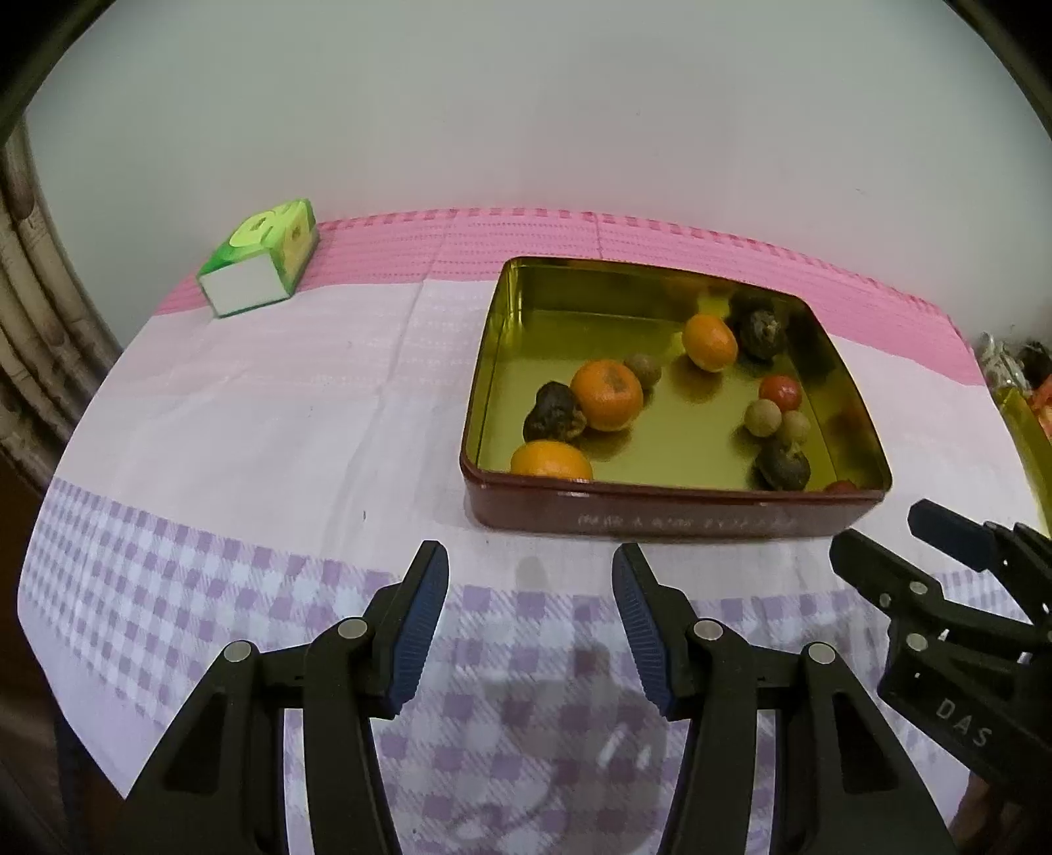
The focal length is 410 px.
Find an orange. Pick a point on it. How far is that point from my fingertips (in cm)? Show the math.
Where the fingertips would meet: at (526, 551), depth ≈ 13.1 cm
Orange: at (608, 393), depth ≈ 21.2 cm
Ahead = object depth − fingertip depth = 21.2 − 13.1 = 8.1 cm
Right of the fingertips ≈ 4.3 cm
Down from the fingertips ≈ -6.2 cm
Straight-line distance = √(ahead² + right² + down²) = √(8.1² + 4.3² + (-6.2)²) = 11.1 cm
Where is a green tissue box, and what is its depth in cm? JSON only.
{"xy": [257, 268], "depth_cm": 29.0}
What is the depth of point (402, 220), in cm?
40.0
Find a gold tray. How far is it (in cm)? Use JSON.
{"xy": [677, 473], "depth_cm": 22.0}
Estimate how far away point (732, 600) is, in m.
0.18
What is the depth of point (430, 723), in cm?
14.6
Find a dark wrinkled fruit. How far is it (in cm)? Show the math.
Location: (557, 417)
Opposite edges: (530, 411), (581, 411)
Apparent span = 581 − 530 = 51 px
Physical span ≈ 2.6 cm
Depth = focal length × physical span / apparent span = 410 × 2.6 / 51 = 20.9 cm
